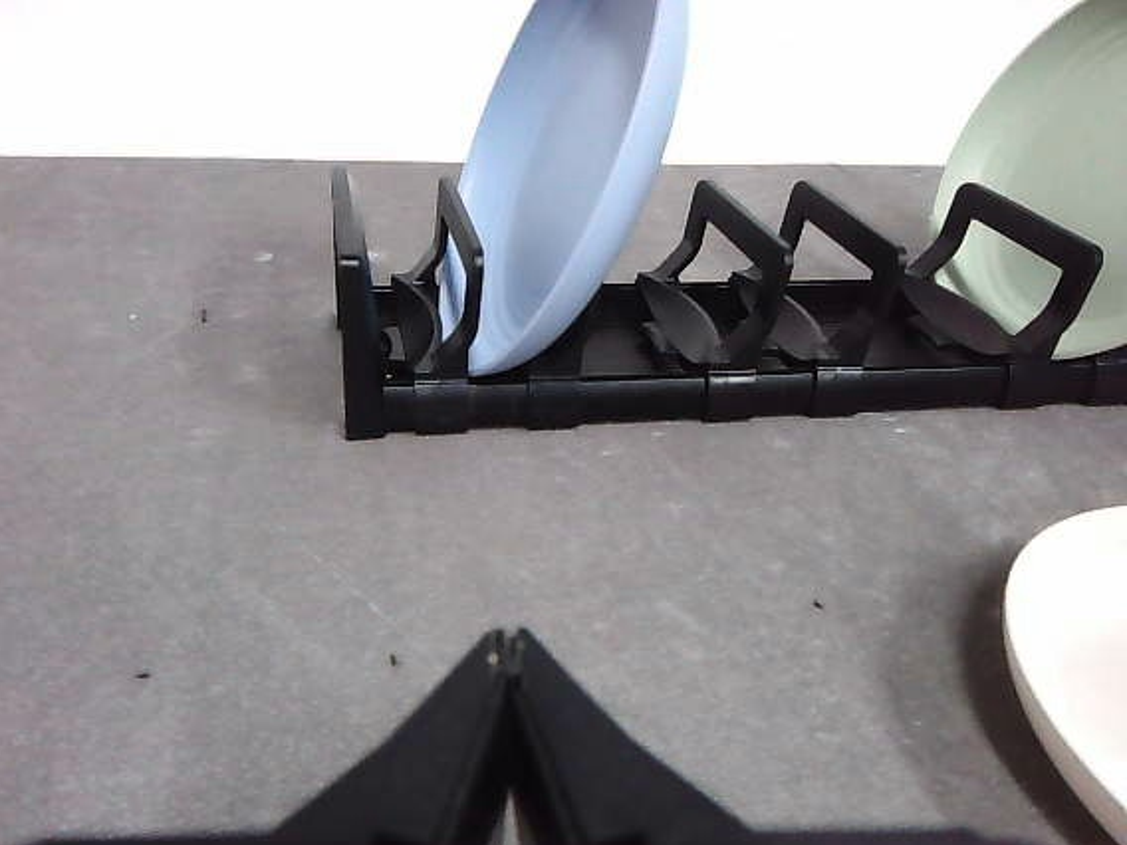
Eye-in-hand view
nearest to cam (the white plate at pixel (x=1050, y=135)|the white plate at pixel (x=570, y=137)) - The white plate at pixel (x=570, y=137).
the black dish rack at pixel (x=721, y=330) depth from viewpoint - 46.0 centimeters.
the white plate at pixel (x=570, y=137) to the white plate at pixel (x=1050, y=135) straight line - 27.7 centimeters.
